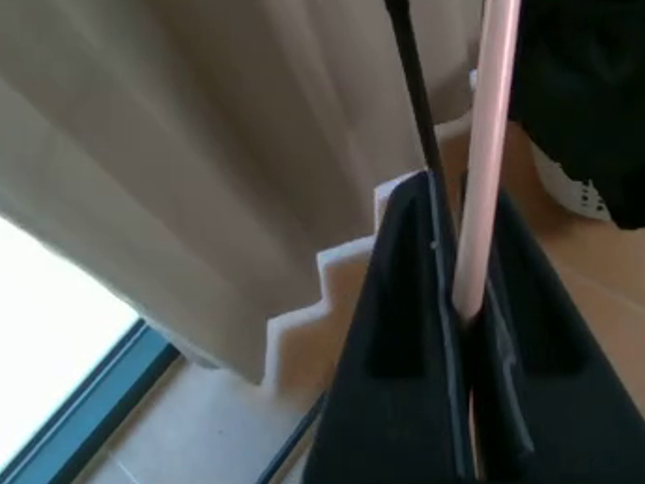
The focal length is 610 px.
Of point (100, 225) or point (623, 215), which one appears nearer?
point (100, 225)

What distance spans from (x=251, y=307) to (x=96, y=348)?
1.097 ft

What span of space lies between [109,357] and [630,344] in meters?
1.04

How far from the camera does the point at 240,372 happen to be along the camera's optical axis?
1.17 meters

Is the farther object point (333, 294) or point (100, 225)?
point (333, 294)

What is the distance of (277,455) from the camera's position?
1.18 meters

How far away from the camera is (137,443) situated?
1274mm

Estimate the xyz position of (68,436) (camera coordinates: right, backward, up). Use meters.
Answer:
(-0.482, -1.257, -0.374)

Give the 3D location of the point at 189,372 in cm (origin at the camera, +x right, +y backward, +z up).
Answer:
(-26.8, -131.8, -27.0)

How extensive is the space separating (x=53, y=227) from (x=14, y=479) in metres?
0.74

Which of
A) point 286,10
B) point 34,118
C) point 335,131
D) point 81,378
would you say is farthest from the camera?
point 81,378

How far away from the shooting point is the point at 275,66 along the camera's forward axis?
35.07 inches

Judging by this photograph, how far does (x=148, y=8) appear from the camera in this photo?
2.539ft

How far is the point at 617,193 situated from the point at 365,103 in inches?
19.45

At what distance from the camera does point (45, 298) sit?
1130mm

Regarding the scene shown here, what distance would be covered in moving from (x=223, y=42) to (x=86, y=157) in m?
0.23

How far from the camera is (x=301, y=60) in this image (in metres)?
0.93

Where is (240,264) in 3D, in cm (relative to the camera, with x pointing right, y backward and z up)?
(-13.8, -109.3, -3.8)

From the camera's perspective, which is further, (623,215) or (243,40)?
(623,215)

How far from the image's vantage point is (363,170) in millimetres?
1293

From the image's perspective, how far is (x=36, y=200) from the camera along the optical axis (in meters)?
0.72

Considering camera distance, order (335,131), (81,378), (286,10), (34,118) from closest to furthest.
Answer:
(34,118)
(286,10)
(335,131)
(81,378)

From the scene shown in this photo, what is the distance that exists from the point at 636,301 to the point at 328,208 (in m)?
0.64
